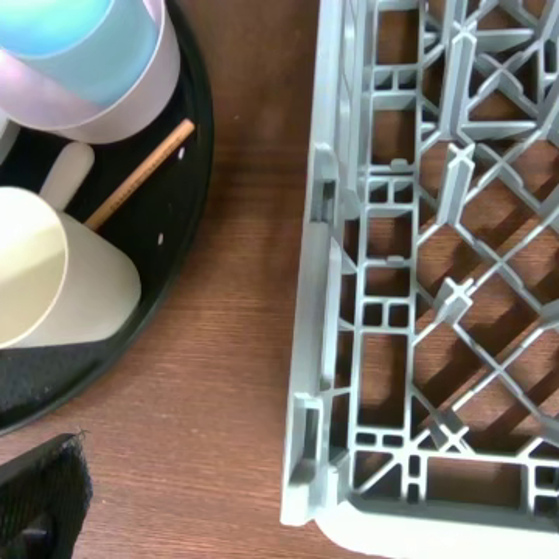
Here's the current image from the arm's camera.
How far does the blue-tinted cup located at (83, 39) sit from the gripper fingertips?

23.8 cm

